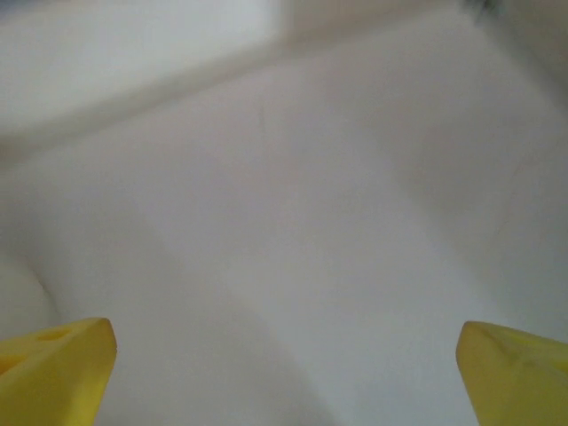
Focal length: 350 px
Which one's nearer, pixel column 357, row 215 or pixel column 91, row 204? Use a full sentence.
Answer:
Between pixel column 357, row 215 and pixel column 91, row 204, the one more in the foreground is pixel column 357, row 215.
Determine whether pixel column 340, row 312 is positioned at a distance of less than 600mm from the camera.
Answer:
yep
Find out if pixel column 313, row 296 is farther than 160mm from the camera
Answer:
yep
